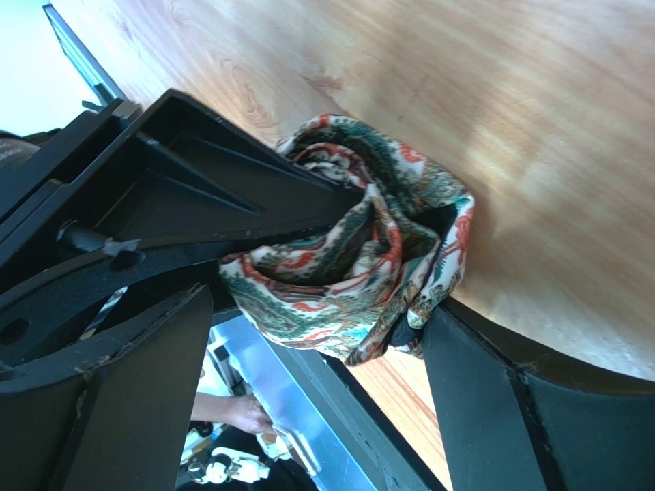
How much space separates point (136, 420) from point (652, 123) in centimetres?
11.5

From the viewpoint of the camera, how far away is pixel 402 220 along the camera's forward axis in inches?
5.35

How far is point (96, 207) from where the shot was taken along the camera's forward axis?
13.1cm

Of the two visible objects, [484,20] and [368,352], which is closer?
[484,20]

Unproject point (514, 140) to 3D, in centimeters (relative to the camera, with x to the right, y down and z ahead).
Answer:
(4.4, -2.5, 10.5)

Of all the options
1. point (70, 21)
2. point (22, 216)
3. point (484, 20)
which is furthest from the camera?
point (70, 21)

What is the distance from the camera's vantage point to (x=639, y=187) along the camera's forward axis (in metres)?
0.088

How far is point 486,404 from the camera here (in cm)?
8.8

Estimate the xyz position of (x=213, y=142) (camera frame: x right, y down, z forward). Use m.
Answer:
(-0.041, -0.037, 0.156)

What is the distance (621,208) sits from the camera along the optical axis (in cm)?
9.3

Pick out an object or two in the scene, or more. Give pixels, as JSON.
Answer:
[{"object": "paisley tie", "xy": [364, 256]}]

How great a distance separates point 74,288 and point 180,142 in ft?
0.205

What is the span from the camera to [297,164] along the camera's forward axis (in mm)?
153

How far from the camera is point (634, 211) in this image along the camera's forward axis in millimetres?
91

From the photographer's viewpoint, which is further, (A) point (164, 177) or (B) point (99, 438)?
(A) point (164, 177)

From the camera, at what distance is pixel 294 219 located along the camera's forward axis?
13.9 cm

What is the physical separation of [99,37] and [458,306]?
475 millimetres

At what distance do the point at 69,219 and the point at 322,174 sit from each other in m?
0.079
